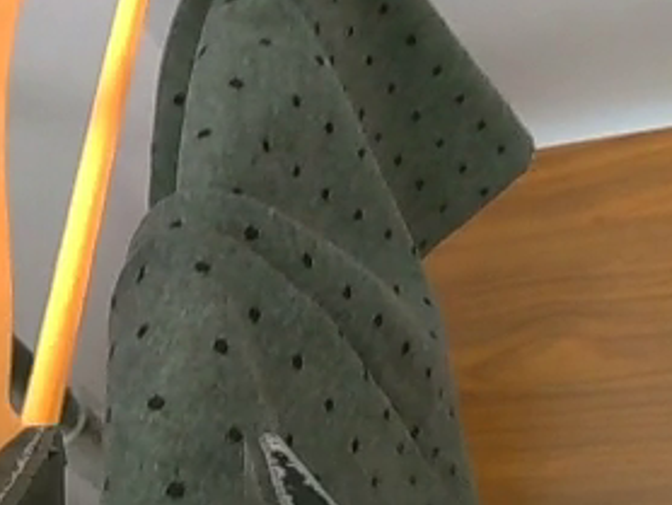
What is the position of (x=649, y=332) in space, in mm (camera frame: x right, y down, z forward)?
(182, 48, 584)

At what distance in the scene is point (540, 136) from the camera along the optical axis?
675mm

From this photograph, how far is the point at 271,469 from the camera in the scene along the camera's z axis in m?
0.119

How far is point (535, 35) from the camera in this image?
0.616m

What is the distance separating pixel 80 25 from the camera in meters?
0.523

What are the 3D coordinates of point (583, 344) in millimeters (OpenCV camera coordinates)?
(147, 56, 589)

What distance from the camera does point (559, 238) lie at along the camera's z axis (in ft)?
2.074

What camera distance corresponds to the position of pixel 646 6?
59.5 cm

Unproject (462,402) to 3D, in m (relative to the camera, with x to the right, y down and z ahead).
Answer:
(0.076, 0.092, 0.589)

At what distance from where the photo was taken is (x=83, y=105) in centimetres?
51.6

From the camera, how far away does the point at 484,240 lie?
646mm

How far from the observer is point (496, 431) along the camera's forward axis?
57.4cm
